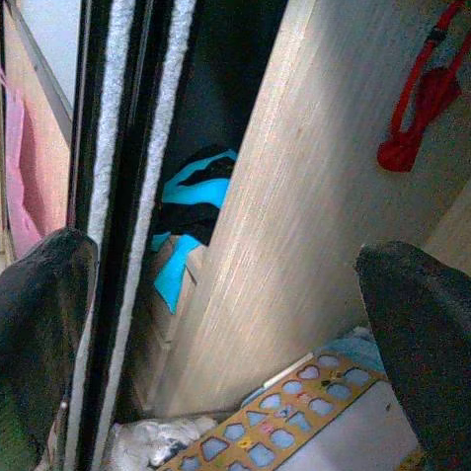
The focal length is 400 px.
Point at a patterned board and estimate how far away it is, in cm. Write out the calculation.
Location: (266, 432)
Edge pixels: (253, 399), (292, 453)
Apparent size = sqrt((292 - 253)^2 + (453 - 399)^2) = 67 px
Real size ≈ 9.4 cm
Distance from the camera = focal length * real size / apparent size = 400 * 9.4 / 67 = 56.1 cm
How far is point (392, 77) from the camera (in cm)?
34.2
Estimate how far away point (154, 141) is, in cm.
27.1
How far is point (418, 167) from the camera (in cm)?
43.9
